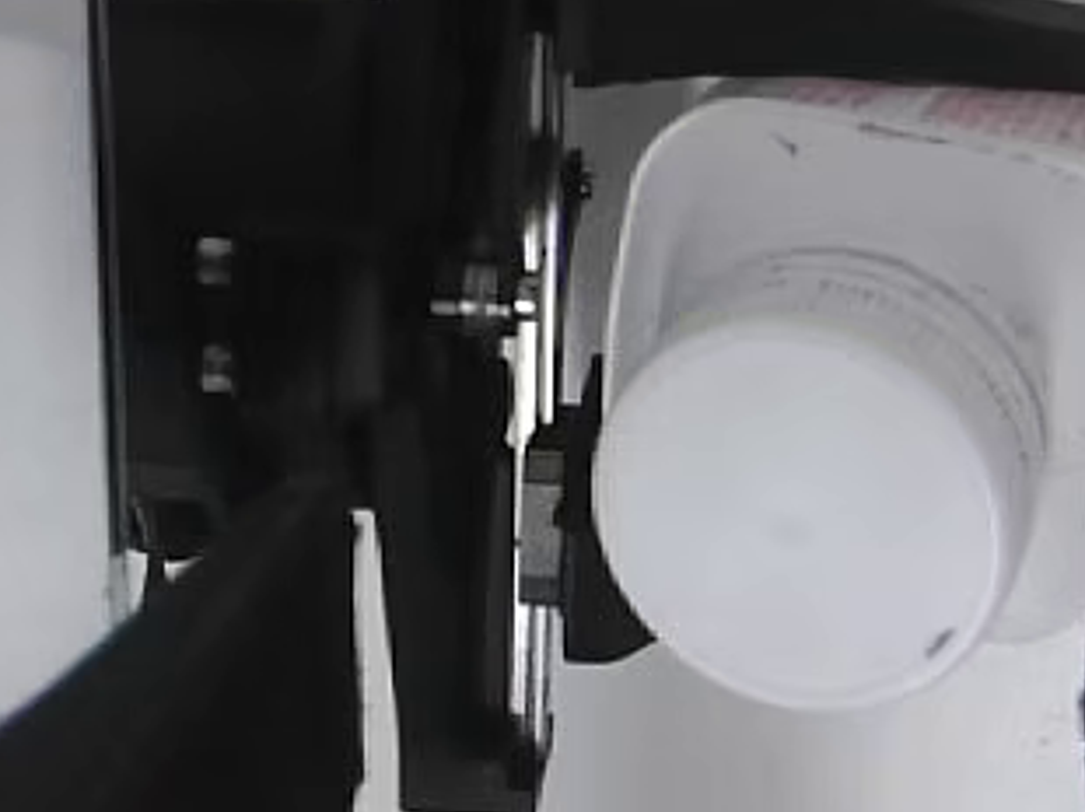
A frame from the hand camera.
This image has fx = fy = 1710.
Question: How wide is the white cap, so I know how far to open the claw?
Answer: about 38 mm

Question: Tell me the distance between the camera and the white cap.
Answer: about 152 mm

